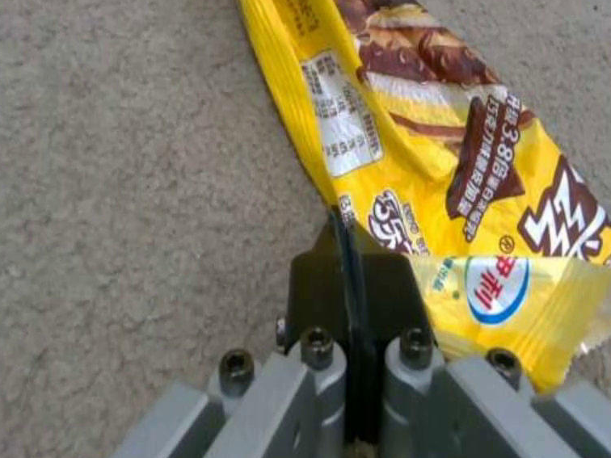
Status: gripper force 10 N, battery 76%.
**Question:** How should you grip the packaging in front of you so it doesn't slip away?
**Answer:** Pinch a crumpled edge firmly

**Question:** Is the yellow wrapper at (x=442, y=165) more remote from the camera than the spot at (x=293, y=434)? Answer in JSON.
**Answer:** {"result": true}

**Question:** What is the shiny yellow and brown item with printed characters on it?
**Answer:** A food wrapper

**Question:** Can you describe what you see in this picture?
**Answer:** A yellow snack wrapper with Chinese writing lies on a speckled grey-beige surface, with gripper jaws at the bottom of the view.

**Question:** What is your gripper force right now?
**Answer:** My gripper force is 10 N.

